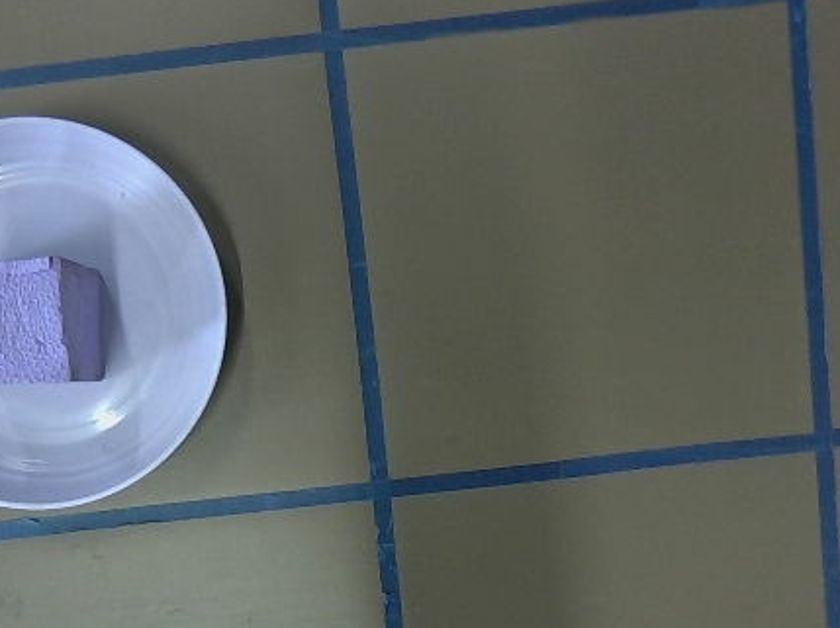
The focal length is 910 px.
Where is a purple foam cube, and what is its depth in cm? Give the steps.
Location: (26, 315)
Edges: (26, 259), (26, 382)
Size in pixels = 382 - 259 = 123 px
Actual size ≈ 5.7 cm
Depth = focal length * actual size / size in pixels = 910 * 5.7 / 123 = 42.2 cm
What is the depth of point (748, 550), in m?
0.49
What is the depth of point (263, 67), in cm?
47.5
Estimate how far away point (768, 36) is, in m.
0.47
